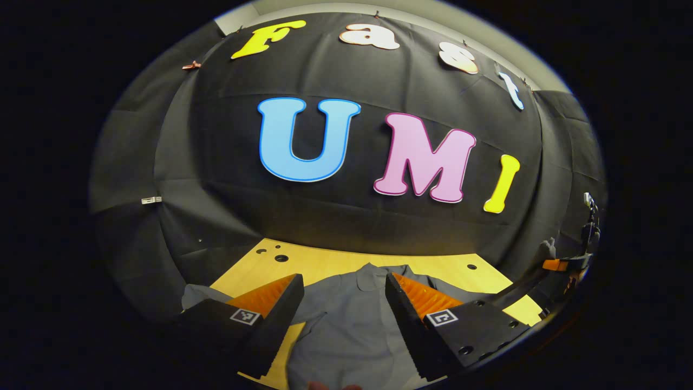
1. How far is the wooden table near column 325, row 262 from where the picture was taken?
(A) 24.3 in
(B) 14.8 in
(A) 24.3 in
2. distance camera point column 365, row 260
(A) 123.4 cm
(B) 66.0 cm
(B) 66.0 cm
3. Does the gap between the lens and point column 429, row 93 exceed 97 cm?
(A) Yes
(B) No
(B) No
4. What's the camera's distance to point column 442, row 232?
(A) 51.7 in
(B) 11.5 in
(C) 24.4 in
(C) 24.4 in
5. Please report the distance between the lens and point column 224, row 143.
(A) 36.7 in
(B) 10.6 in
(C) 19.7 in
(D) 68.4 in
(C) 19.7 in
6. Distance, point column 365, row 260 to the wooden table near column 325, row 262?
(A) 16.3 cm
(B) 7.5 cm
(A) 16.3 cm
